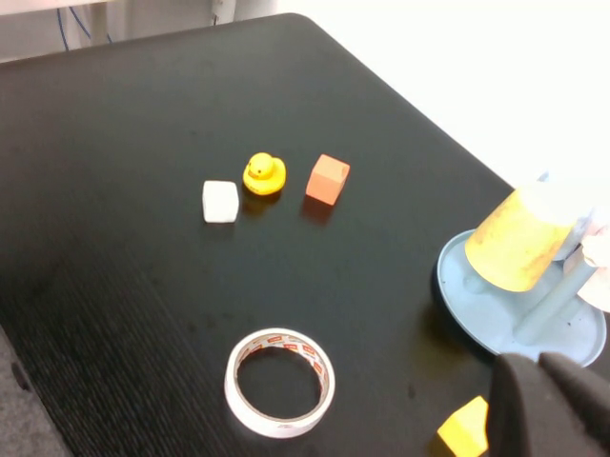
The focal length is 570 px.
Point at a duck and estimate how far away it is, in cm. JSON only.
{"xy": [265, 170], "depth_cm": 61.1}
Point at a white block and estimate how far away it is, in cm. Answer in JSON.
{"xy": [219, 199], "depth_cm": 58.9}
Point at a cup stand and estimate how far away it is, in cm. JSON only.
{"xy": [519, 323], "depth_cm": 56.3}
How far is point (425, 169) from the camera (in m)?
0.71
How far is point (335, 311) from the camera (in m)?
0.54
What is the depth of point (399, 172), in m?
0.70
